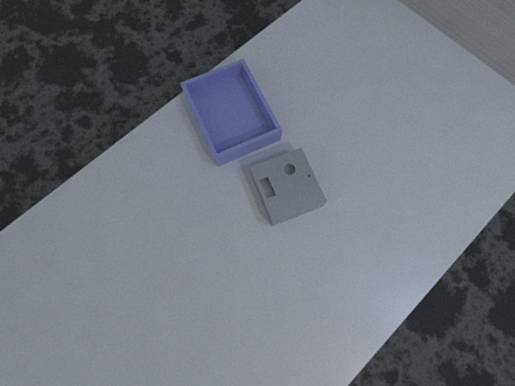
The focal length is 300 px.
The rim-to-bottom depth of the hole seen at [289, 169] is 1.7 cm.
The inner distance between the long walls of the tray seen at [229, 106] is 12.0 cm.
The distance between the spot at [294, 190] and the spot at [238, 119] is 19.0 cm.
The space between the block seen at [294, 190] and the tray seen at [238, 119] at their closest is 3.9 cm.
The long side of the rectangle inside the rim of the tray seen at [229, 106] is 16.0 cm.
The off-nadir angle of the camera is 16°.
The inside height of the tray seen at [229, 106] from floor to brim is 3.3 cm.
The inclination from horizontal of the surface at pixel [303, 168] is 0°.
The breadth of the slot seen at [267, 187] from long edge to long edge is 1.7 cm.
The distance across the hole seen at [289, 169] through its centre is 2.1 cm.
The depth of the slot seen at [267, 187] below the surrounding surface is 1.7 cm.
